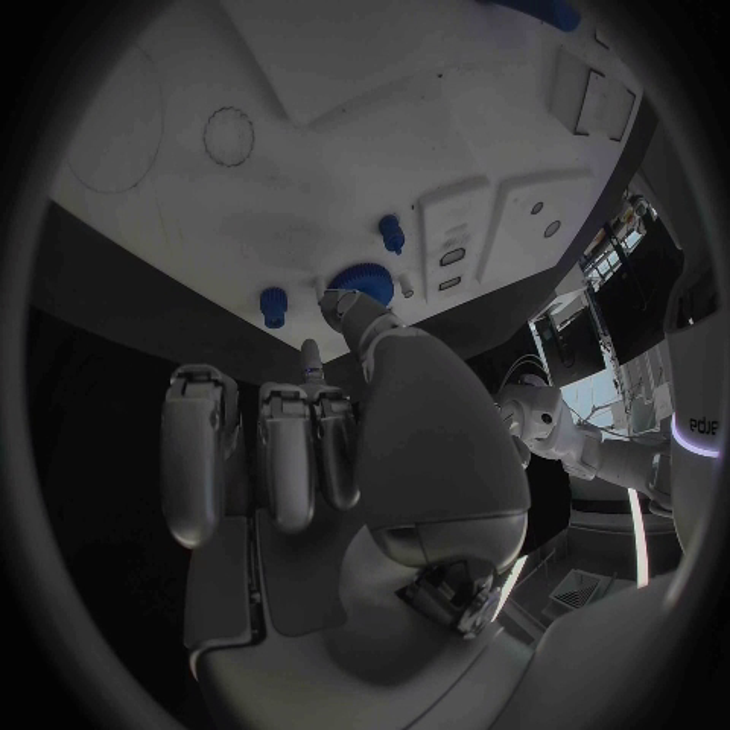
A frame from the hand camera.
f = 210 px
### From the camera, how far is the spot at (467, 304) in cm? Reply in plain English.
The distance between the lens and the spot at (467, 304) is 26.0cm.

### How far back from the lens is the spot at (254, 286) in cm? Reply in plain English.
The distance between the lens and the spot at (254, 286) is 13.6cm.

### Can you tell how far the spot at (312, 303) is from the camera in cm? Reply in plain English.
From where the picture was taken, the spot at (312, 303) is about 17.5cm away.

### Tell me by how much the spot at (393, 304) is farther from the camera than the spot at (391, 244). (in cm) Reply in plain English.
The range offset of the spot at (393, 304) beyond the spot at (391, 244) is 9.6cm.

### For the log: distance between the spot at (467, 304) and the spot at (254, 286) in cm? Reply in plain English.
Measured in 3D, the distance from the spot at (467, 304) to the spot at (254, 286) is 26.2cm.

